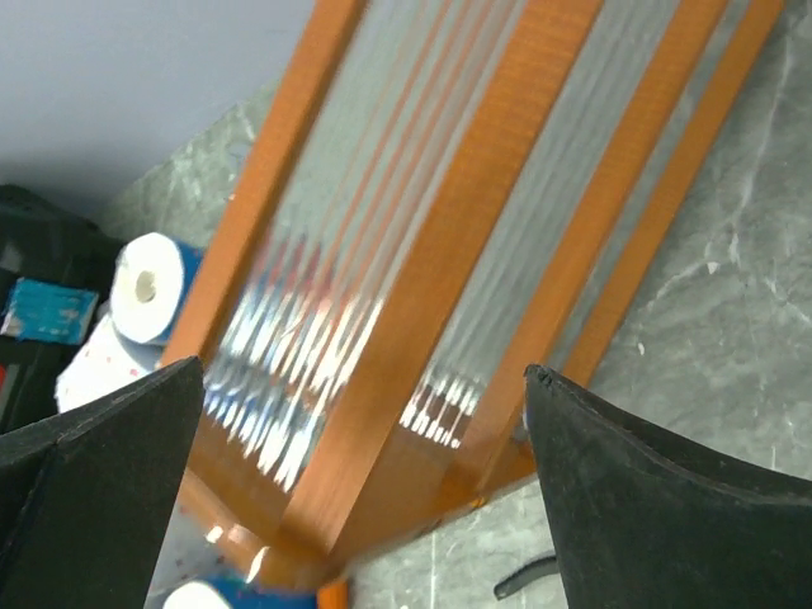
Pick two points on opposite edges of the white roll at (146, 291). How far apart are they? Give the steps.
True size ≈ 10.7 cm
Edge pixels: (128, 337), (168, 237)
Size in pixels = √((168 − 128)² + (337 − 237)²) = 108 px
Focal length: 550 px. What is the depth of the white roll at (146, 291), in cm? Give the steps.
Distance = focal length × true size / size in pixels = 550 × 10.7 / 108 = 54.5 cm
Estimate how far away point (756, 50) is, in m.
0.357
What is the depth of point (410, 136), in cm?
18.4
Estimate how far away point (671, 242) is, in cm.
40.0
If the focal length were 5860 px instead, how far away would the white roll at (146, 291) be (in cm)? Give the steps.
Distance = focal length × true size / size in pixels = 5860 × 10.7 / 108 = 580.6 cm
